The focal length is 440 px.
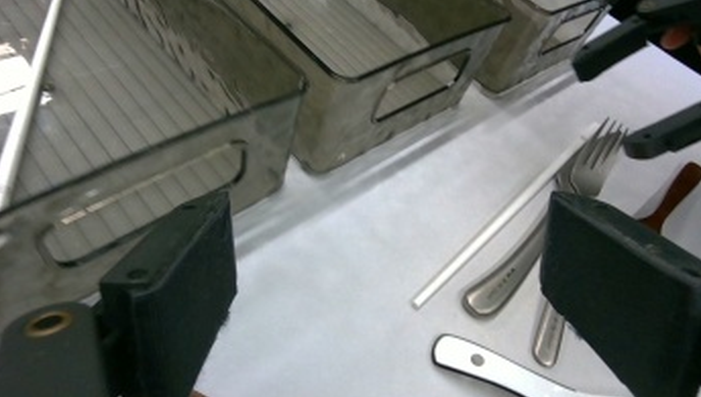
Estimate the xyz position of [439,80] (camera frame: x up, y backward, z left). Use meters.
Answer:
(0.093, -0.346, -0.070)

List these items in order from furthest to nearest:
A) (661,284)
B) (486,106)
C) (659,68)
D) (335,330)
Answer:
1. (659,68)
2. (486,106)
3. (335,330)
4. (661,284)

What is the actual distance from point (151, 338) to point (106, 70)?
260 mm

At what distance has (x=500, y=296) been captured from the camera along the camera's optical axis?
24.4cm

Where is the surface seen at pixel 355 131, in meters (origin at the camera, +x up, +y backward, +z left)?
(0.038, -0.248, -0.003)

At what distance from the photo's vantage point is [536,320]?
24.5 centimetres

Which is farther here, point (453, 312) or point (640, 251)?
point (453, 312)

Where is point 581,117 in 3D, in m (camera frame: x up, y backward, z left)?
(0.070, -0.373, -0.198)

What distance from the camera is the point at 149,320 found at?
64 mm

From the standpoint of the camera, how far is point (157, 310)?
6.5 centimetres

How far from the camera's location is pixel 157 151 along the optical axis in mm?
157

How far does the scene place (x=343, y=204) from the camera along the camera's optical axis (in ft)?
0.849

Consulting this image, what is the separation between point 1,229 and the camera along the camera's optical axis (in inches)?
5.26

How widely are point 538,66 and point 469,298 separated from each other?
233 millimetres

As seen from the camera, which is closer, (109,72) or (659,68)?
(109,72)

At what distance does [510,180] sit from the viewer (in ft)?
1.002

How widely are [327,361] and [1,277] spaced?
5.11 inches

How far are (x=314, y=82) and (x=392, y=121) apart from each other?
0.073m

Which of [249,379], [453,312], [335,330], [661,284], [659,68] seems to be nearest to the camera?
[661,284]

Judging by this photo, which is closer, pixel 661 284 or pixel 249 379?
pixel 661 284

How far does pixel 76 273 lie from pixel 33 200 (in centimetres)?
5.0

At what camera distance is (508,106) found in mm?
355

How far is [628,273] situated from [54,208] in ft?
0.519
